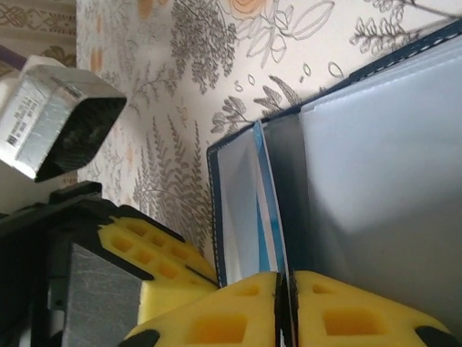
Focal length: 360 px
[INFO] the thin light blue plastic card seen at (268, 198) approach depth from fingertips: 0.03 metres
